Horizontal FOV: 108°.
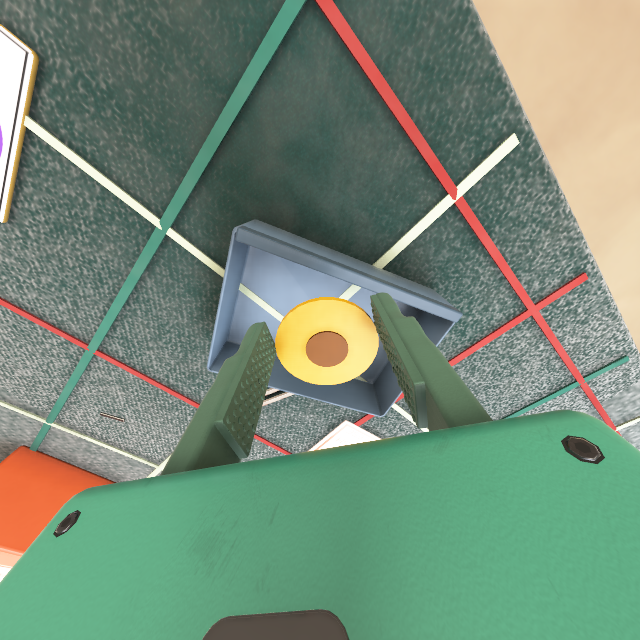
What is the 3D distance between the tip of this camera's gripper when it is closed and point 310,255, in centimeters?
6.5

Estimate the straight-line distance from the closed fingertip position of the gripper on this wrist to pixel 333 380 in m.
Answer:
0.044

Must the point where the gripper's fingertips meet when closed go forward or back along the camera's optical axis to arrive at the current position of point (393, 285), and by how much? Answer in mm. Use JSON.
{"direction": "forward", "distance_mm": 57}

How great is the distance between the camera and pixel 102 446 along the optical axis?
0.413 m

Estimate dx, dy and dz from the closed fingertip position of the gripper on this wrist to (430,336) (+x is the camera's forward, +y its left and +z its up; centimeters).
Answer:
(10.5, -12.0, -1.9)

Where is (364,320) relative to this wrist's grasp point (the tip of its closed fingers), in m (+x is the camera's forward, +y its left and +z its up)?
(-0.012, -0.025, -0.001)

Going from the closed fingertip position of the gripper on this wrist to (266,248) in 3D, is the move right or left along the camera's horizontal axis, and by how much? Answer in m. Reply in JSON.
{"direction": "left", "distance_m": 0.043}

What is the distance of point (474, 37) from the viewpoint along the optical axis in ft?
0.575

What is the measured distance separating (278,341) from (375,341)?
59mm

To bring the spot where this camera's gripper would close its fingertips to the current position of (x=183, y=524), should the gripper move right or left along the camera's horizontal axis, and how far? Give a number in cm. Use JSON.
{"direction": "left", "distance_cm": 2.5}

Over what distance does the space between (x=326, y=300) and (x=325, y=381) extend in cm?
6.0

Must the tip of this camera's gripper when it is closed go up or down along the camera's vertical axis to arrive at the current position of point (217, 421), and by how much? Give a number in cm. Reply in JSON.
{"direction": "down", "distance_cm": 3.5}

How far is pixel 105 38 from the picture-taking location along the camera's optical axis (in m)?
0.174

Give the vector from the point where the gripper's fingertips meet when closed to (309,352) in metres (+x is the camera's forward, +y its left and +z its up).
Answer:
(-0.005, 0.007, -0.021)

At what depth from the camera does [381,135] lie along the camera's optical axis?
20.3cm

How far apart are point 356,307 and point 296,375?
6.2 cm

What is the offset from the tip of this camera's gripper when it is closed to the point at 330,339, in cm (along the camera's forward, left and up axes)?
(-1.0, -0.6, -1.3)

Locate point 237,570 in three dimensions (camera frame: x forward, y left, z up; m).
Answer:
(0.033, 0.012, -0.036)

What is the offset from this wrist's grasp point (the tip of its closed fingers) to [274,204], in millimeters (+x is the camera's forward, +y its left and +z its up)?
(83, 46, 113)

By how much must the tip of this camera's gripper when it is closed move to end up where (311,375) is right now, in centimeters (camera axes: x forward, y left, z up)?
(0.7, 0.6, -3.8)
